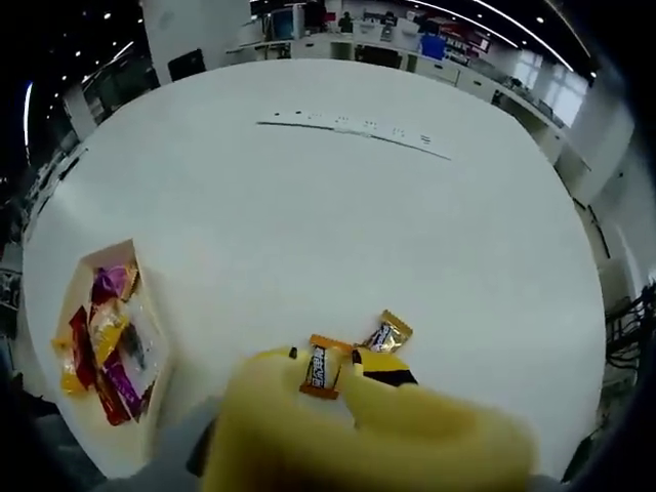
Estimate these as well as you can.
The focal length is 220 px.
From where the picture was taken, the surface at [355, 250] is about 6.8 in away.
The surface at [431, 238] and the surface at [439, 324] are 3.1 in apart.
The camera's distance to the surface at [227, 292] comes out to 6.1 in.
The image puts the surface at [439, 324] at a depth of 5.6 in.
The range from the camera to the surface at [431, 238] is 7.1 in.
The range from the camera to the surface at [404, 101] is 13.7 in.
